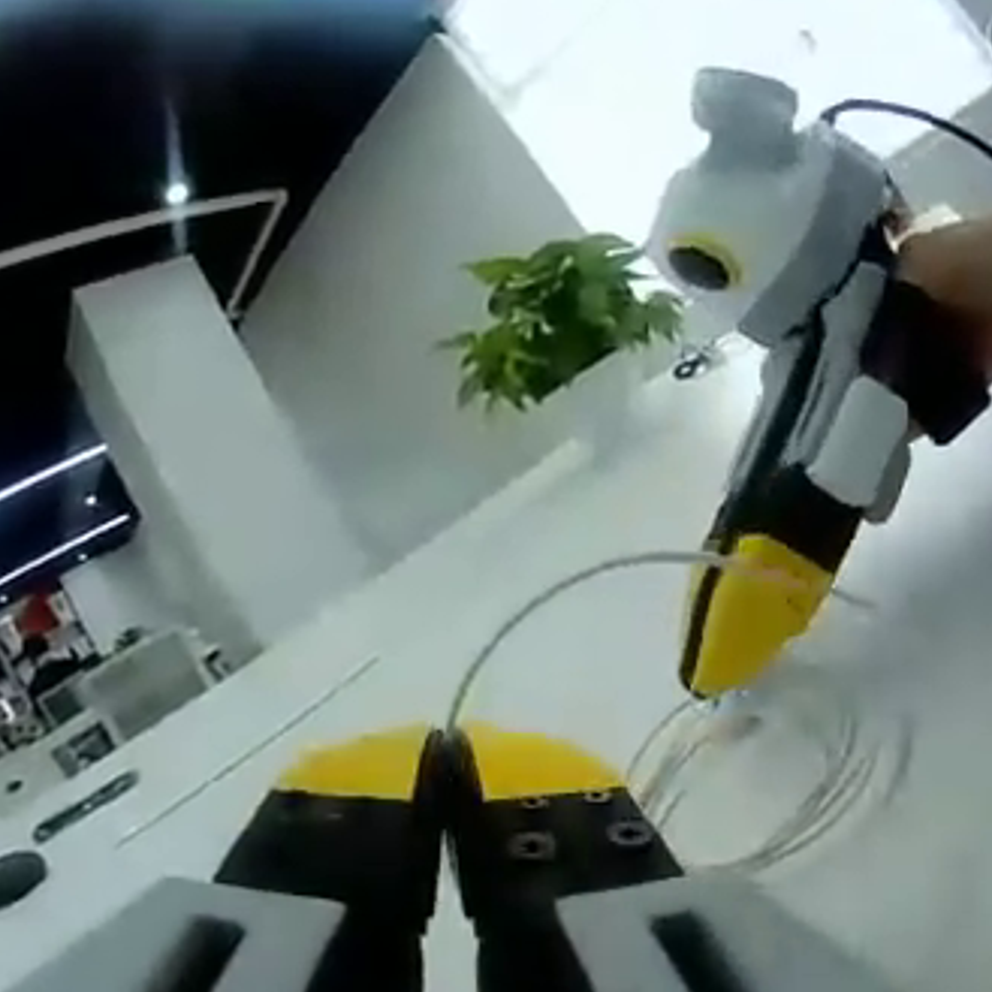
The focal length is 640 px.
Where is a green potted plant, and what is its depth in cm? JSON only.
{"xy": [571, 306], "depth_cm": 90.3}
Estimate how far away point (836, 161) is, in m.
0.155
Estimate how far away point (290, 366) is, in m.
4.155
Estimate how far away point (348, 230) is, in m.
3.385
